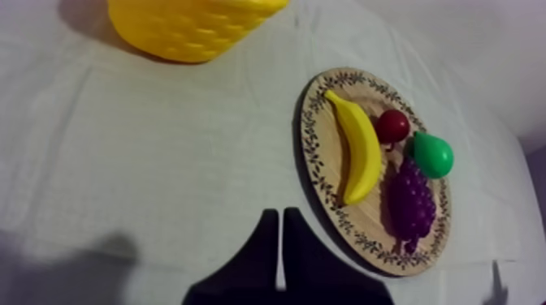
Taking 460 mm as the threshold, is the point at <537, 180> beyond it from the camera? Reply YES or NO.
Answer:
YES
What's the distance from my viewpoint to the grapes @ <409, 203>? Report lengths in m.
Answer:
about 0.369 m
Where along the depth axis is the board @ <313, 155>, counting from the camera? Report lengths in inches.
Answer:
about 14.0 in
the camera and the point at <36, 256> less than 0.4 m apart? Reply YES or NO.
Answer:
YES
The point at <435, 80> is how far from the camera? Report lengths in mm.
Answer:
about 702 mm
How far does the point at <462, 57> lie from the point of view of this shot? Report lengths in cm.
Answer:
about 77.1 cm
